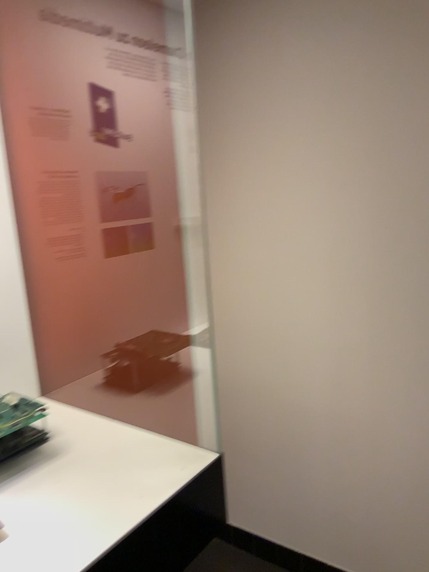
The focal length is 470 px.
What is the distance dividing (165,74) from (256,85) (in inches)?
12.5

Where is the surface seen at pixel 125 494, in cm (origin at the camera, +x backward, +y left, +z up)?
(-79, 15, -36)

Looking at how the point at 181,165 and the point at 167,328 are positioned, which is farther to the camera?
the point at 167,328

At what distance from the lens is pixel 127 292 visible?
158cm

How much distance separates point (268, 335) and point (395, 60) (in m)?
0.91

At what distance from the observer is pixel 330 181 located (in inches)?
55.3

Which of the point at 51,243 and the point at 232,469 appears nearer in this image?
the point at 51,243

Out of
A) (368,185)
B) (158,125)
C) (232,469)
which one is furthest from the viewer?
(232,469)

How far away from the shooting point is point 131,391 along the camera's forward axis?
1.31 m

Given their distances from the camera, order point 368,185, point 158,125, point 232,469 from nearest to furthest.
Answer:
1. point 368,185
2. point 158,125
3. point 232,469

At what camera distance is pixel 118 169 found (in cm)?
148

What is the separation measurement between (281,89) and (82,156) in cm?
63

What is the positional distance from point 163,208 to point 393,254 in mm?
769

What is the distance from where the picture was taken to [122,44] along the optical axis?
4.63 ft

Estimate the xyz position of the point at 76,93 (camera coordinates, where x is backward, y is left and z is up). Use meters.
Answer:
(-1.29, 0.38, 0.51)

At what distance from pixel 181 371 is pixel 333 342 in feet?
1.62

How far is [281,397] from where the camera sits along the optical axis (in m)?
1.65

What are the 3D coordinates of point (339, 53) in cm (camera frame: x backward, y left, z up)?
(-132, -35, 63)

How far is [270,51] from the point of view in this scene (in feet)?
4.72

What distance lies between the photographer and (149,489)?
0.81 metres

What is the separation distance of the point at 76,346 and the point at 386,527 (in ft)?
3.72

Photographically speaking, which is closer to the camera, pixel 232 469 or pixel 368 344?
pixel 368 344

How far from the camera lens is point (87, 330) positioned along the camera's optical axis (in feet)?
4.64
